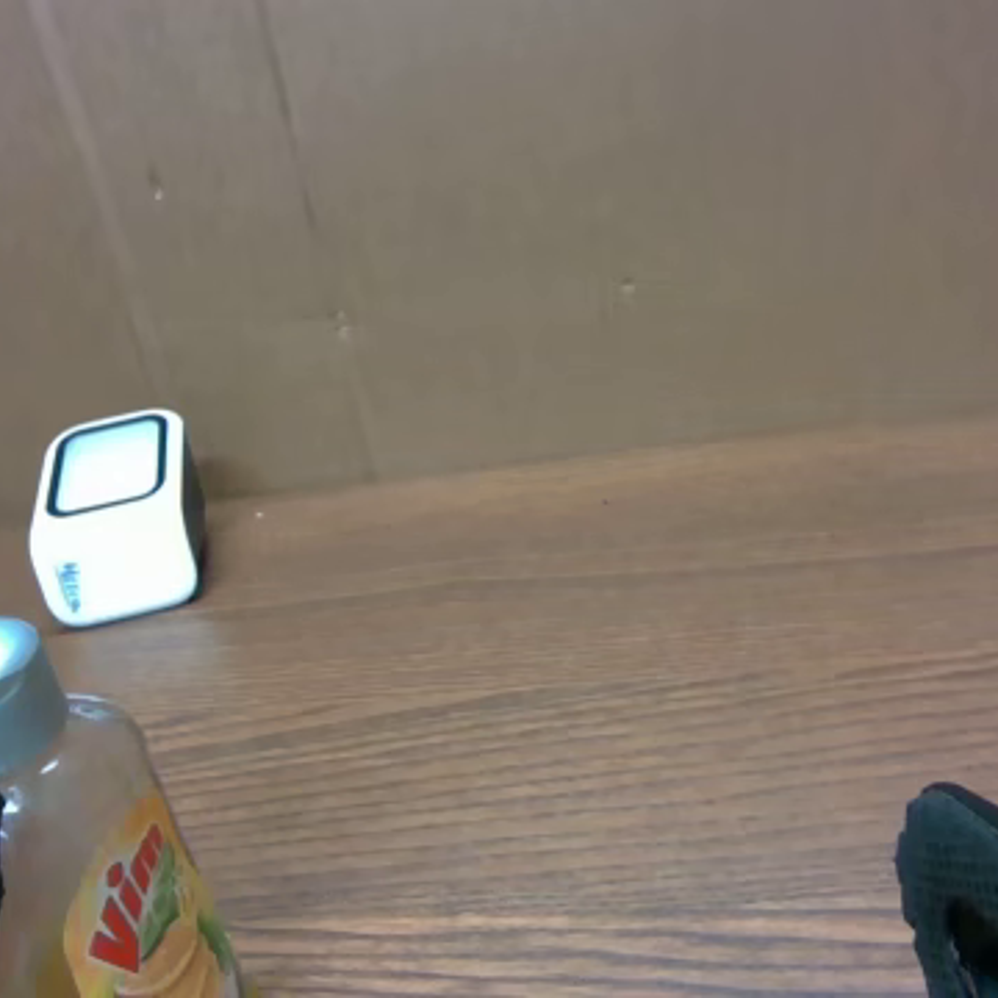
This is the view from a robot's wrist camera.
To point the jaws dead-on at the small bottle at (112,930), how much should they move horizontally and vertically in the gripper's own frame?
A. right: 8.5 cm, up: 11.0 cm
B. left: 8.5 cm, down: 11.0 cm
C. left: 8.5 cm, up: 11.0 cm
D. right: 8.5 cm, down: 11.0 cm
B. left: 8.5 cm, down: 11.0 cm
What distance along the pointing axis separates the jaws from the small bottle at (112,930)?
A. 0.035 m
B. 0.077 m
B. 0.077 m
